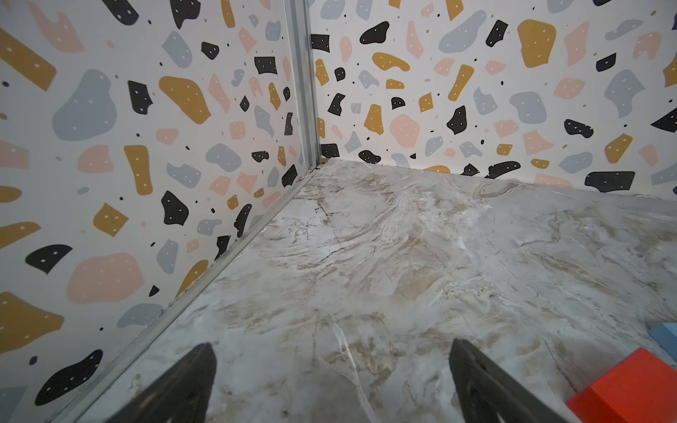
Q: Compare the depth of pixel [477, 56] and pixel [373, 242]. Which is farther?
A: pixel [477, 56]
Q: Looking at this photo, what's the depth of pixel [505, 251] in centimeters? Just the number.
A: 28.4
Q: Is pixel [61, 36] in front of pixel [550, 284], as seen from the camera?
A: Yes.
Q: Let me know the depth of pixel [381, 381]. Answer in centimeters. Just the number.
A: 18.6
Q: Let me know the depth of pixel [419, 400]. Answer in centimeters. Just the number.
A: 17.6
Q: Please estimate how far pixel [550, 284] lies from pixel [373, 242]. Answer in centimeters. Just the number.
A: 18.7
